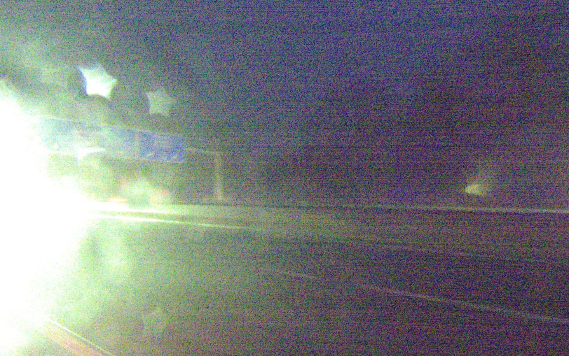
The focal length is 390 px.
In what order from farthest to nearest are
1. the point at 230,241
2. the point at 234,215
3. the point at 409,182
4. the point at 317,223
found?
the point at 409,182, the point at 234,215, the point at 317,223, the point at 230,241

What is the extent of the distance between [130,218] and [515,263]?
17054 mm

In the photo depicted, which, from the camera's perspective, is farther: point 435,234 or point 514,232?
point 435,234

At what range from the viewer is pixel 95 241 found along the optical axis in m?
11.3

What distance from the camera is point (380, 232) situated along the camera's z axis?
424 inches

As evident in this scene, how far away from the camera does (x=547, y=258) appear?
25.9ft

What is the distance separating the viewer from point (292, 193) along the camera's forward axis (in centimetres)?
5541

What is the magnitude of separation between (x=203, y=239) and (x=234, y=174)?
54876 millimetres

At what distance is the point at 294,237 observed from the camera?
11.7m

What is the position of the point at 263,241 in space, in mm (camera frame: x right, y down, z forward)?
(-600, 1734, 10851)

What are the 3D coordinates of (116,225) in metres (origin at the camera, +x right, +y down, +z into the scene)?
(-7.27, 1.99, 16.55)

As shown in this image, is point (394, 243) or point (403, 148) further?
point (403, 148)

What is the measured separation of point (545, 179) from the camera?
42728 millimetres

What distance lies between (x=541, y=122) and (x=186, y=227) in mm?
42909

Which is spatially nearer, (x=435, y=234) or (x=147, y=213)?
(x=435, y=234)

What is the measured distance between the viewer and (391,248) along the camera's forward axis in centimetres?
1026

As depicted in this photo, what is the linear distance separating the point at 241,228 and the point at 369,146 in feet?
121

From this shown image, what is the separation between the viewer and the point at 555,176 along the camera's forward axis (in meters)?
42.1

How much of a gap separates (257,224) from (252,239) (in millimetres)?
2453

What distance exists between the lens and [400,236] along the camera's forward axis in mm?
10341

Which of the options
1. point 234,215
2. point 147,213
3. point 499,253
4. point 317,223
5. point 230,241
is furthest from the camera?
point 147,213

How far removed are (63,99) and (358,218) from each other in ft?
34.6

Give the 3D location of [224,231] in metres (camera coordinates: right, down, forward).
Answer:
(-2.12, 1.84, 13.60)
